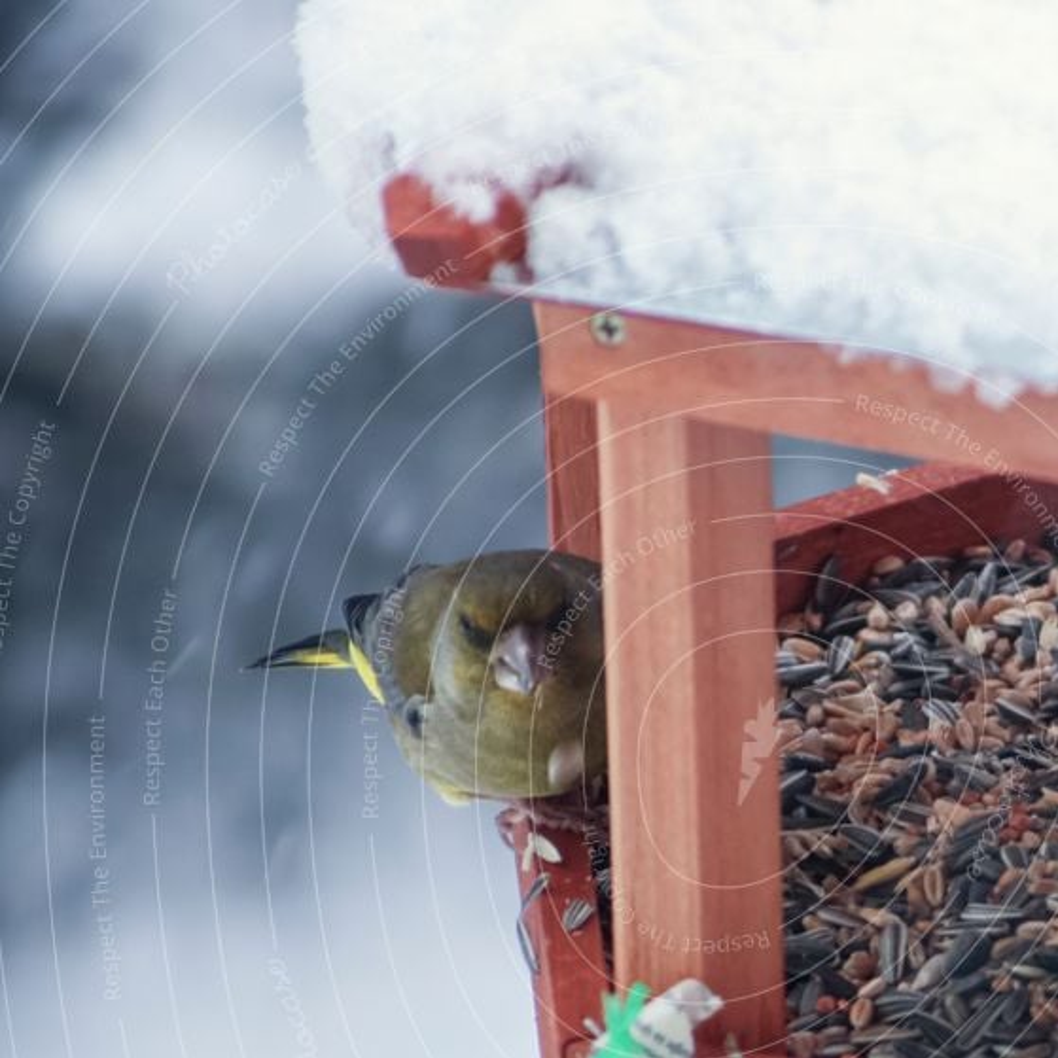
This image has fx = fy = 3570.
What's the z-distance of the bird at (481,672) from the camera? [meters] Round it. 0.78 meters
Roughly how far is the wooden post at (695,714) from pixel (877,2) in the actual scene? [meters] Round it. 0.14 meters
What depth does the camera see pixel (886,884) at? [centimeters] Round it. 76 centimeters
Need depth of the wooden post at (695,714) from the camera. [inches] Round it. 28 inches
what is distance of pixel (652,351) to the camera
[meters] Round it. 0.64 meters
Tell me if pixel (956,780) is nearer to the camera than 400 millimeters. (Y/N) N
